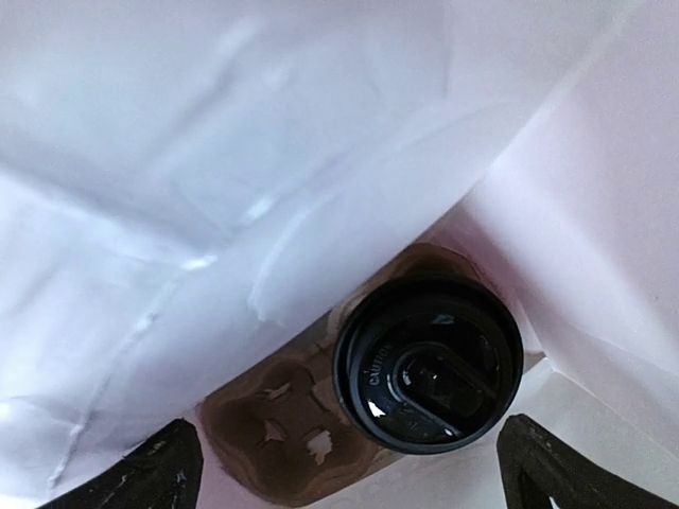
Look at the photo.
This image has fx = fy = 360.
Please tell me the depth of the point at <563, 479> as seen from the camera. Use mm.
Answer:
Roughly 59 mm.
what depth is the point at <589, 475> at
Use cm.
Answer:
It's about 5.4 cm away.
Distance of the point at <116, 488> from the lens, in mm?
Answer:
That's 55 mm.
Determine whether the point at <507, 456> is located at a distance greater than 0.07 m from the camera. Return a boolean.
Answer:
true
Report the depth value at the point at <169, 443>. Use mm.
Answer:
78 mm.
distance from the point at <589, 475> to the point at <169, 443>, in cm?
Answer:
About 10.2 cm apart.
